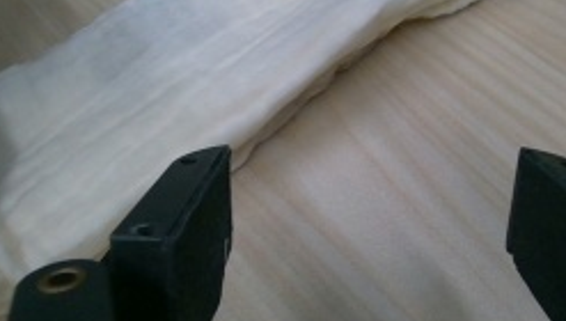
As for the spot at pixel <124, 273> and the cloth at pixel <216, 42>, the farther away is the cloth at pixel <216, 42>.
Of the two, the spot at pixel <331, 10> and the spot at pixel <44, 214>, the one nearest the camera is the spot at pixel <44, 214>.
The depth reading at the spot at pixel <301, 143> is 0.150 metres.
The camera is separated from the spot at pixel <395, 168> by 0.144 metres.
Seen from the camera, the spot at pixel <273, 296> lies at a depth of 0.129 metres.
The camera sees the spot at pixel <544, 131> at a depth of 0.145 metres.
